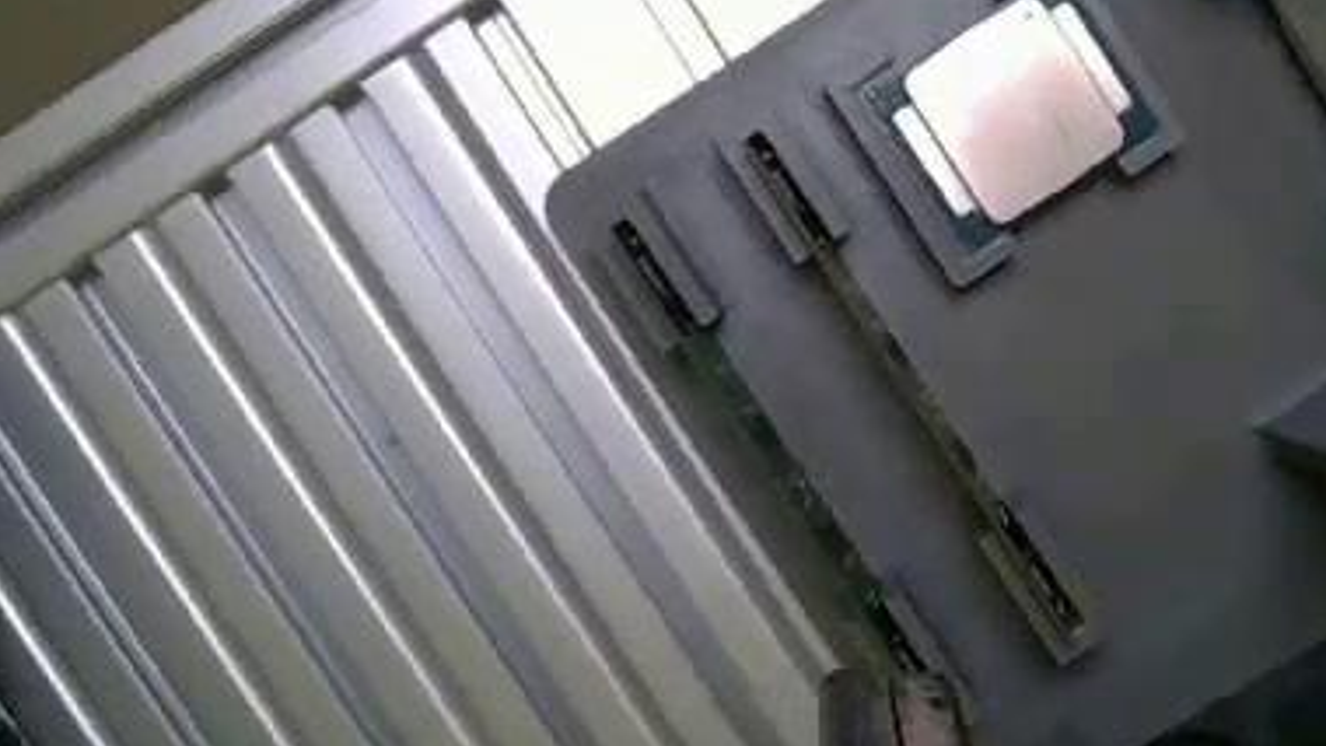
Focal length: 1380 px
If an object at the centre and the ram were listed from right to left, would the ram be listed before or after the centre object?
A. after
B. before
B
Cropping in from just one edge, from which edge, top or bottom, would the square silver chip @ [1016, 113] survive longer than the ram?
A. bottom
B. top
A
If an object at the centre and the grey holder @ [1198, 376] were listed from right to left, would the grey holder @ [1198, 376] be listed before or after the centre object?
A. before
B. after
A
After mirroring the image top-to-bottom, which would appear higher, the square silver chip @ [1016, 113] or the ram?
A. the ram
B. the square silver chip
A
